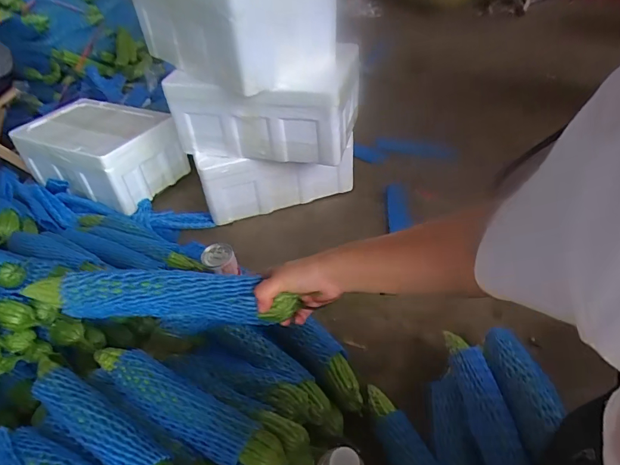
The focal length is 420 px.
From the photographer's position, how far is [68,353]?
76.6 centimetres

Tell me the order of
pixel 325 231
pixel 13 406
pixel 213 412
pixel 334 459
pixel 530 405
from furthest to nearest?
pixel 325 231, pixel 13 406, pixel 530 405, pixel 213 412, pixel 334 459

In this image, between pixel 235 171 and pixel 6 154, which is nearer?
pixel 235 171

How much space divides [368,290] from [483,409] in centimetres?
28.7

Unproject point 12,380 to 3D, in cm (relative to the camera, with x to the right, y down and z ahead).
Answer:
(-48.2, 24.1, 68.5)

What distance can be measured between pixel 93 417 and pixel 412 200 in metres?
0.947

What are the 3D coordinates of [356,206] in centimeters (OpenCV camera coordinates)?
(13.0, -7.2, 117.8)

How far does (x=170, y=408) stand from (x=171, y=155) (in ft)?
2.596

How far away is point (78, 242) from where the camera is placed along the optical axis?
0.881 m

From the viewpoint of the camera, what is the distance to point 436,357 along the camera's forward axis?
764 mm

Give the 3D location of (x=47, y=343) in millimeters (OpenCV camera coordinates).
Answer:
(-433, 183, 698)

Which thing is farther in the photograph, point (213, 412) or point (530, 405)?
point (530, 405)

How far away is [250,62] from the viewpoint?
107.0 centimetres

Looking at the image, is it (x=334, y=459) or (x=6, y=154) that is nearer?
(x=334, y=459)

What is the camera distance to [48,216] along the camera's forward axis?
1.003m

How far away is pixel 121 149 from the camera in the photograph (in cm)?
100.5

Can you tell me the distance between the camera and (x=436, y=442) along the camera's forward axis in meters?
0.596

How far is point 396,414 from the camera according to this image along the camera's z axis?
0.647 metres

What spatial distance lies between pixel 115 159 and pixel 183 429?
706 millimetres

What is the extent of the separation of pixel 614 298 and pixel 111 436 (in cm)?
52.7

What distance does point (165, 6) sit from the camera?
0.830 meters

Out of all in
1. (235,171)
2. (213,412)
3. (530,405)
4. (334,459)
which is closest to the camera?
(334,459)

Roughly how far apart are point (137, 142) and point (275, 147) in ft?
1.202
